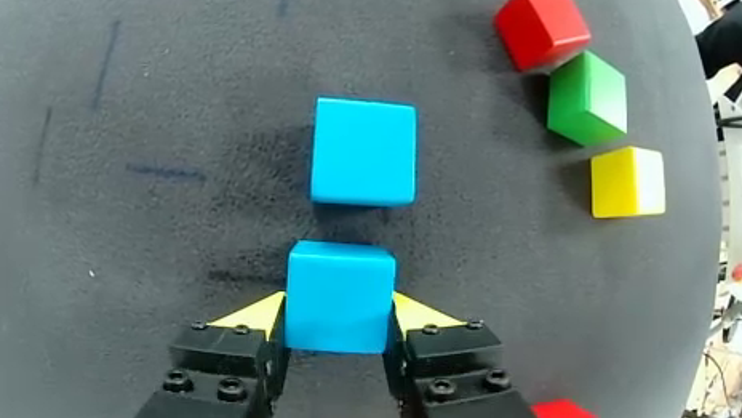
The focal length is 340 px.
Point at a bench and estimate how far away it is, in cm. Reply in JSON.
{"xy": [130, 98], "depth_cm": 12.5}
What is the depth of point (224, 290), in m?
0.12
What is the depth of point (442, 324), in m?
0.08
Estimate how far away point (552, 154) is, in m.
0.13
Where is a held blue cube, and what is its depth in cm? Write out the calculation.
Position in the image: (339, 293)
Endpoints: (284, 293), (393, 304)
Span in the image = sqrt((393 - 284)^2 + (304 - 293)^2) = 110 px
Real span: about 3.1 cm
Distance from the camera = focal length * real span / span in the image = 340 * 3.1 / 110 = 9.6 cm
